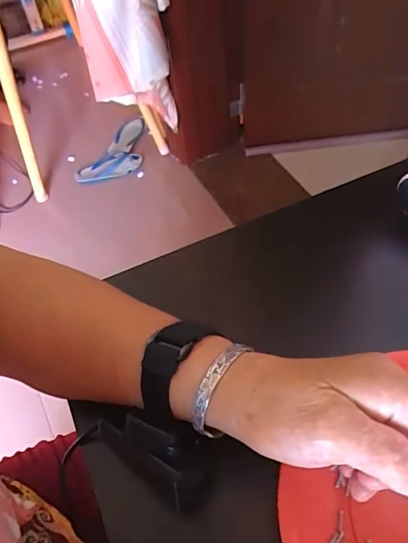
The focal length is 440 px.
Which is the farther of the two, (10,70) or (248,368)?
(10,70)

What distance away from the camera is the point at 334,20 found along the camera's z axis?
133.5 cm

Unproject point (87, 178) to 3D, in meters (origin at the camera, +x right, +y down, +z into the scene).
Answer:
(-0.416, -0.333, 1.586)

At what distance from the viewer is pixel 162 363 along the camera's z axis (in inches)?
9.43

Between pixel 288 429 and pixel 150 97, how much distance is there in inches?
52.18

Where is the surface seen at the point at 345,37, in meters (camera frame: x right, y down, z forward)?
(0.445, -0.734, 1.381)

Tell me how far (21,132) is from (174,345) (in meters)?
1.385

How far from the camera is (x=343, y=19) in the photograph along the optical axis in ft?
4.324

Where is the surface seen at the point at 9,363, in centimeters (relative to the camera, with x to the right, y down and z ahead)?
(-13.3, 6.3, 30.1)

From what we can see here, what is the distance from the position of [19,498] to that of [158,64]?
1106mm

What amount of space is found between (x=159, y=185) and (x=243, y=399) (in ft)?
5.119

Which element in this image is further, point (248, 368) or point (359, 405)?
point (248, 368)

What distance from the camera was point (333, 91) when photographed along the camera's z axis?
1.587 meters

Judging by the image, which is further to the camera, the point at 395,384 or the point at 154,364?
the point at 154,364

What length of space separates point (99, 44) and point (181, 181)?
1.983 feet

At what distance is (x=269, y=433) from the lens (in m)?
0.200

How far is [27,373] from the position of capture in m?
0.302

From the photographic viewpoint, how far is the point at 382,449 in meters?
0.183

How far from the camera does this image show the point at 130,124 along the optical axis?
1725 mm

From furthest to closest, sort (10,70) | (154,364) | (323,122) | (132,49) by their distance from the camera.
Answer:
(323,122)
(10,70)
(132,49)
(154,364)

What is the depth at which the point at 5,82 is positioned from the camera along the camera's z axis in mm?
1354

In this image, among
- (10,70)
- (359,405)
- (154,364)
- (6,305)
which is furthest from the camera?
(10,70)

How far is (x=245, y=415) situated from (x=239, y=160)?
4.894ft
